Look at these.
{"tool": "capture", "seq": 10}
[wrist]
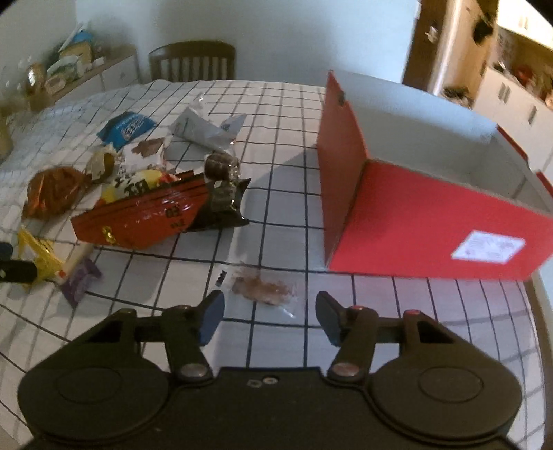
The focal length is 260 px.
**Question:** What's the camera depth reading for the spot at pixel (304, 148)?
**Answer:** 0.334 meters

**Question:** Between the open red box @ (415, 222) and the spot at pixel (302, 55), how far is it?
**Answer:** 1.146 meters

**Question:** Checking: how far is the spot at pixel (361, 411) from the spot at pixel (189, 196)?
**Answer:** 0.173 meters

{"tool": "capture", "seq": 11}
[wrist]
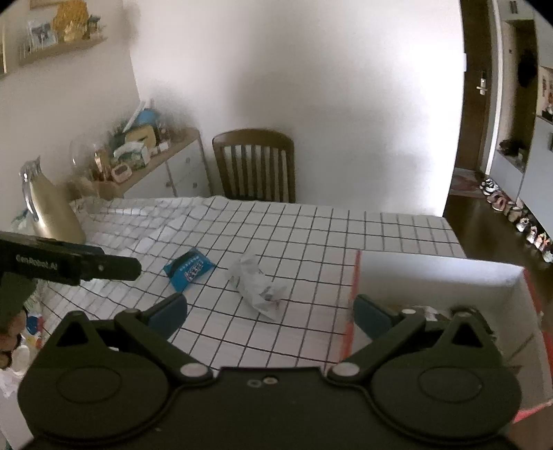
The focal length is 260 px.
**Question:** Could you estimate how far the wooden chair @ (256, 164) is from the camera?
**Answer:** 1.270 meters

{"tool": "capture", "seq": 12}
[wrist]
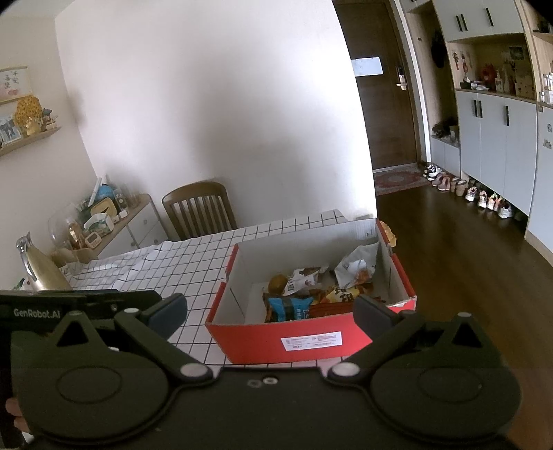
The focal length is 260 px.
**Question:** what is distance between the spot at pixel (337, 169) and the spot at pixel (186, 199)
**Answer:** 0.884 meters

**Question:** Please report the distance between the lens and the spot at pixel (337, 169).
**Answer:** 1.346 meters

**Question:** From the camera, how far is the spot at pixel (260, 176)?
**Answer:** 1.394 meters

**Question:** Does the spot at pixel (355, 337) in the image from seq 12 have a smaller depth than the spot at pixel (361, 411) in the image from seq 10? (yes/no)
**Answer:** no

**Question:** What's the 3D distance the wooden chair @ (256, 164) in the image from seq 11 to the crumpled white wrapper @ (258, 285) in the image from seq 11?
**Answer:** 0.969 meters

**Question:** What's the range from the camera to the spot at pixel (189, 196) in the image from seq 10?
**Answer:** 0.181 meters

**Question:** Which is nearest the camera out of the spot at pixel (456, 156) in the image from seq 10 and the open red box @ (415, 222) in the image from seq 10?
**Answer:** the open red box @ (415, 222) in the image from seq 10

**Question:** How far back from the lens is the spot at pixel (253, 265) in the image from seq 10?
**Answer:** 0.215 meters

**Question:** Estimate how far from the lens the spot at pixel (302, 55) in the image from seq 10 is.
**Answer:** 0.959 meters

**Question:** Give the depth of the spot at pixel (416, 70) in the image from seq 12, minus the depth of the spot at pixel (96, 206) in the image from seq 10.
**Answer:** 1.917 meters

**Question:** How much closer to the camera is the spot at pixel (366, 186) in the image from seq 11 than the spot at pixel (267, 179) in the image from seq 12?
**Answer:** 0.187 meters

